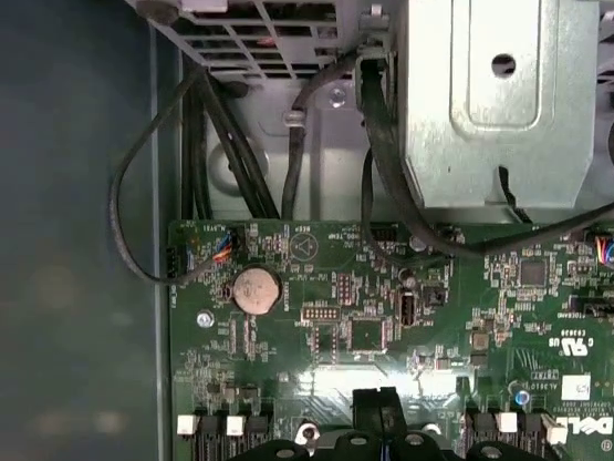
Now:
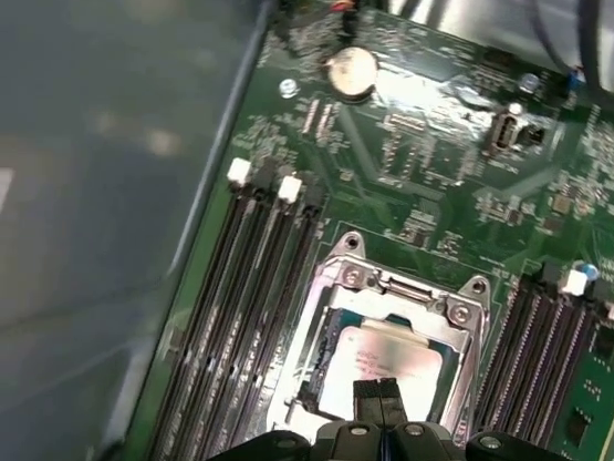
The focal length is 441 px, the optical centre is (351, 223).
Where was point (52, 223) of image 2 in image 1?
out of view
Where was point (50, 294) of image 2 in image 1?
out of view
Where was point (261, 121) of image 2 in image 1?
[192, 354]
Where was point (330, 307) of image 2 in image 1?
out of view
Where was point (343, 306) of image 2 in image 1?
out of view
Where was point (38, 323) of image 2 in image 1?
out of view
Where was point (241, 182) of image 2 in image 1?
[192, 432]
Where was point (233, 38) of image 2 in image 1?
[136, 322]
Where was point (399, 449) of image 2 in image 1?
on the gripper
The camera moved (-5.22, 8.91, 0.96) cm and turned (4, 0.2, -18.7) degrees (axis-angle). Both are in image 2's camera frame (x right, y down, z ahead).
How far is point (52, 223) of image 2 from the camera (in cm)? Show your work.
Match in image 1: out of view, so can't triangulate
Depth by eye ≈ 9.7 cm
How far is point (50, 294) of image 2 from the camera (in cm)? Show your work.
Match in image 1: out of view, so can't triangulate
Depth by eye ≈ 10.5 cm
